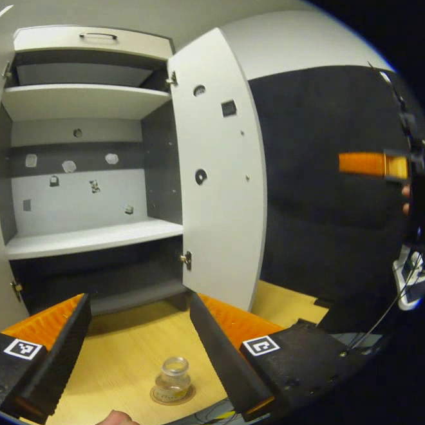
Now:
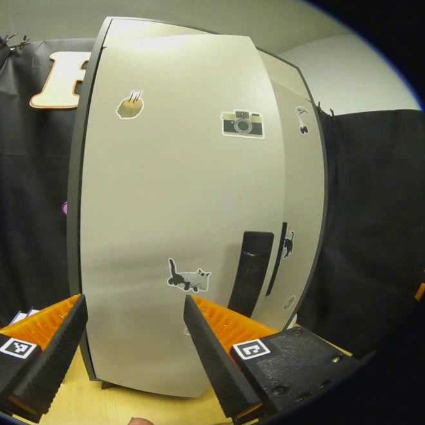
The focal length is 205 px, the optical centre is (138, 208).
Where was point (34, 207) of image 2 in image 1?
out of view
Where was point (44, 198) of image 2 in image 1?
out of view
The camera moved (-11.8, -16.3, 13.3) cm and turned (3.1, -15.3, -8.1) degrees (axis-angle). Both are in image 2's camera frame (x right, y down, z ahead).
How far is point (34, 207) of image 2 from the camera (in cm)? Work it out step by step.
Match in image 1: out of view, so can't triangulate
Estimated depth ≈ 57.7 cm
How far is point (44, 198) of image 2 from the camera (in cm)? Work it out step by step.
Match in image 1: out of view, so can't triangulate
Estimated depth ≈ 58.3 cm
